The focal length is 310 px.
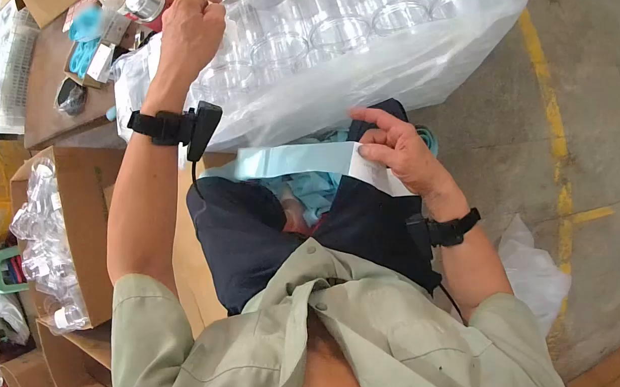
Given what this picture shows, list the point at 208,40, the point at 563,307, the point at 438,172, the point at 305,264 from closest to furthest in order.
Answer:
the point at 208,40 → the point at 438,172 → the point at 305,264 → the point at 563,307

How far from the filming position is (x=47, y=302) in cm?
84.0

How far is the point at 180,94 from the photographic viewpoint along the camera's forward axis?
296 millimetres

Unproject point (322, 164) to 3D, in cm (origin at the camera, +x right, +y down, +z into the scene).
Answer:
(1.7, -4.0, 42.8)

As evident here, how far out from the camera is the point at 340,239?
57.5 centimetres

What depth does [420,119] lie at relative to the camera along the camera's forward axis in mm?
998

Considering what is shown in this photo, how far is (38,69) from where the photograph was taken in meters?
0.885

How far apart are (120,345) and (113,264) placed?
0.102 meters

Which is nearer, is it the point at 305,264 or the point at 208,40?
the point at 208,40

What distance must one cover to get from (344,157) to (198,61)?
8.90 inches

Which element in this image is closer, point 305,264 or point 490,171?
point 305,264

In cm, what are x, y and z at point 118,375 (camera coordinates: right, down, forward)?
(-18.0, 17.5, 21.5)

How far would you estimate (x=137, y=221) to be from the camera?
0.963 ft

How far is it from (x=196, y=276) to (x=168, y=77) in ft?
2.574

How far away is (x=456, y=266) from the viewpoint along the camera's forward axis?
407 millimetres

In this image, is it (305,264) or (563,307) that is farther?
(563,307)

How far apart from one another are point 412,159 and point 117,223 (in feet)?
1.200

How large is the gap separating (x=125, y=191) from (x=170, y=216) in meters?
0.064

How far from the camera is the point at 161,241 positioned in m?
0.320

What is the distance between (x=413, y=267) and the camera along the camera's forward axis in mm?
536

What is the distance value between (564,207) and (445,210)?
35.39 inches

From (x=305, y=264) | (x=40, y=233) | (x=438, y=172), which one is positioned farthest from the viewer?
(x=40, y=233)

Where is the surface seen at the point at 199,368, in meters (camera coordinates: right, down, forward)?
(-0.104, 0.168, 0.249)
